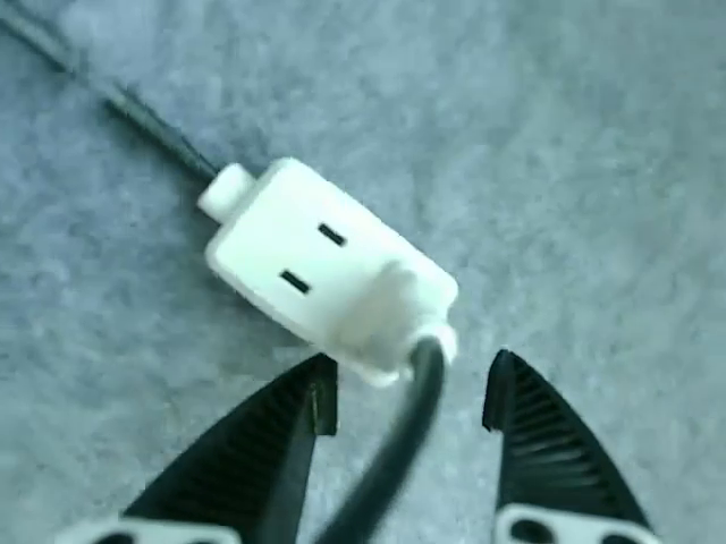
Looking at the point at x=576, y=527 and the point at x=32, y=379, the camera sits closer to the point at x=576, y=527.
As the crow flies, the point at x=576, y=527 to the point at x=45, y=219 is 117 mm.
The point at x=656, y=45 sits 131 mm from the camera.
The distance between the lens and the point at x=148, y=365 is 124 mm.
